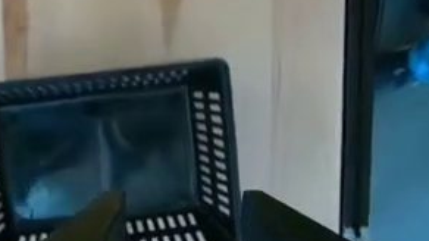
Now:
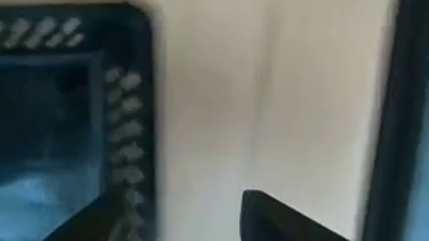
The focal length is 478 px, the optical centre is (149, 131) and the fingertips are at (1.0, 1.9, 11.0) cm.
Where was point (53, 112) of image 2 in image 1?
[161, 121]
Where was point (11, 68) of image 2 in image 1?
[136, 98]
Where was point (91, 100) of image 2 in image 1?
[183, 115]
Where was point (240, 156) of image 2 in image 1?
[267, 143]
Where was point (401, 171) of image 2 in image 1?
[361, 163]
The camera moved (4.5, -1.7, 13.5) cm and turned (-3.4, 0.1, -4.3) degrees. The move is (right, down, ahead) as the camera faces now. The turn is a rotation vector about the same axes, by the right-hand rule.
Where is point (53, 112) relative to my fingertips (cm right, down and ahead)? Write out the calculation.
In image 1: (161, 121)
Lens distortion: small
Without the rotation = (161, 121) rotated by (3.4, -0.1, 4.3) degrees = (162, 93)
Parallax in x = 162 − 53 = 109 px
Pixels from centre = 162 − 149 = 13 px
Depth = (focal length × move right − pixels from centre × move ahead) / parallax = (478 × 4.5 − 13 × 13.5) / 109 = (2151 − 175.5) / 109 = 1975.5 / 109 = 18.1 cm
Right of the camera = (x − centre x) × depth / focal length = (53 − 149) × 18.1 / 478 = -3.6 cm
Down from the camera = (y − centre y) × depth / focal length = (112 − 131) × 18.1 / 478 = -0.7 cm
Offset = (right, down, depth) − fingertips = (-3.6, -0.7, 18.1) − (1.0, 1.9, 11.0) = (-4.6, -2.6, 7.1) cm
Between the fingers? no
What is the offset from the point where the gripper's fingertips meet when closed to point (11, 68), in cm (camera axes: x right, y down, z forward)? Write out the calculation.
In image 1: (136, 98)
Lens distortion: small
Without the rotation = (136, 98) rotated by (3.4, -0.1, 4.3) degrees = (139, 68)
Parallax in x = 139 − 11 = 128 px
Pixels from centre = 139 − 149 = -10 px
Depth = (focal length × move right − pixels from centre × move ahead) / parallax = (478 × 4.5 − (-10) × 13.5) / 128 = (2151 − (-135)) / 128 = 2286 / 128 = 17.9 cm
Right of the camera = (x − centre x) × depth / focal length = (11 − 149) × 17.9 / 478 = -5.2 cm
Down from the camera = (y − centre y) × depth / focal length = (68 − 131) × 17.9 / 478 = -2.4 cm
Offset = (right, down, depth) − fingertips = (-5.2, -2.4, 17.9) − (1.0, 1.9, 11.0) = (-6.2, -4.3, 6.9) cm
Between the fingers? no
